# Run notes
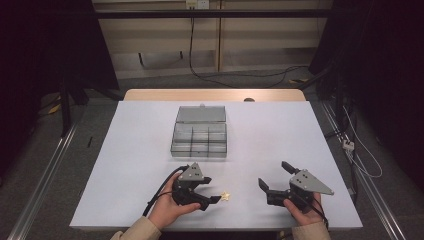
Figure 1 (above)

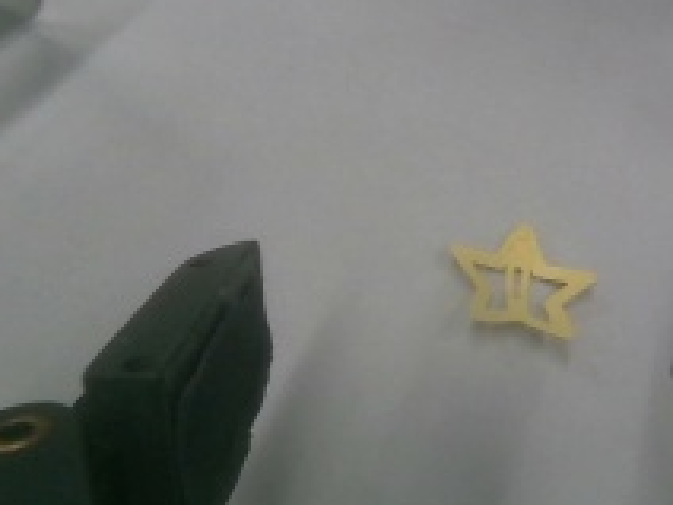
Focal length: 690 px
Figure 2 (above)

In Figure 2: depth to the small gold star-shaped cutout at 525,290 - 5.7 inches
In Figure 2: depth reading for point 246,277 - 3.6 inches
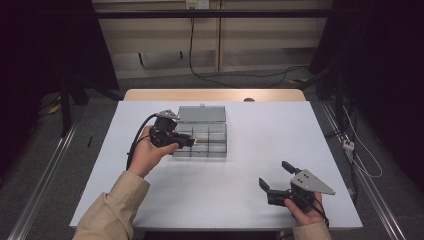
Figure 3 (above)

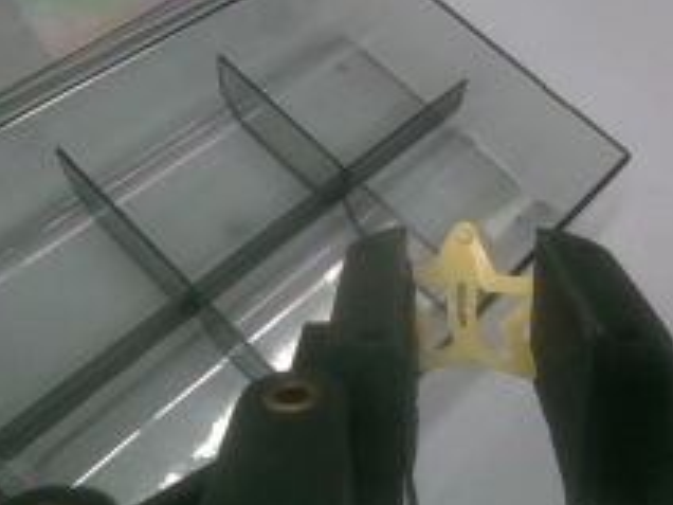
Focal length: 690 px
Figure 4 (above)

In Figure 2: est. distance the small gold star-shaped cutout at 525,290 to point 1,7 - 5.2 inches
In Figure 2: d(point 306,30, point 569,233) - 3.5 inches
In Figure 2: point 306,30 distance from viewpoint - 7.4 inches
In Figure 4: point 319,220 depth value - 9.0 inches
